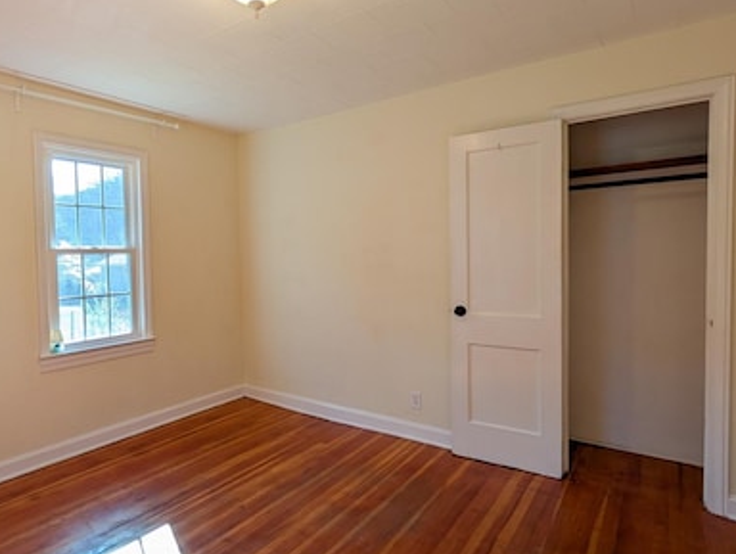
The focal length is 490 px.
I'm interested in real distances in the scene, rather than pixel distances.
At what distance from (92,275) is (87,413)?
3.27 feet

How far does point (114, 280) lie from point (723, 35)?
3.90m

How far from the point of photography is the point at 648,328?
3.63m

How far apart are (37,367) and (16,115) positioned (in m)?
1.63

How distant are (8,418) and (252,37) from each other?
2717mm

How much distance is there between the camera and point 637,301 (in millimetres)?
3643

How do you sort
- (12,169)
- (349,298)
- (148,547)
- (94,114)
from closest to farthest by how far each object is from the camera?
(148,547), (12,169), (94,114), (349,298)

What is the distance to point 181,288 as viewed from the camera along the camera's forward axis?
390 cm

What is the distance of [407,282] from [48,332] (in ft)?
8.37

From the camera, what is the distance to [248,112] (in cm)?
371

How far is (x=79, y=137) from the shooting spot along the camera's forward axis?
3.04 m

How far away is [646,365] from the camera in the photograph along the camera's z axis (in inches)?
143

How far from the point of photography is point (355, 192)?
388cm

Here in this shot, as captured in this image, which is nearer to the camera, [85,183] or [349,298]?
[85,183]

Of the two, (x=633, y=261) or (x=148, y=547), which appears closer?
(x=148, y=547)

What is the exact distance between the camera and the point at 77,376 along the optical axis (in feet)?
10.1

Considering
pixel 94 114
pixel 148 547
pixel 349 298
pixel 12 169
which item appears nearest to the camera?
pixel 148 547

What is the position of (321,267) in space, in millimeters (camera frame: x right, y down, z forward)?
(-434, -81, 4088)

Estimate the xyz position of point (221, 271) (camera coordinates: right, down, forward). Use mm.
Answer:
(-1383, -52, 4310)

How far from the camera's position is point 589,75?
10.2 feet

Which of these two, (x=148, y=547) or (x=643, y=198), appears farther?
(x=643, y=198)

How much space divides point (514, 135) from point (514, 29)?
0.67 metres

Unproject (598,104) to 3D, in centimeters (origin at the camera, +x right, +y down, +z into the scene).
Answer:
(126, -99, 308)
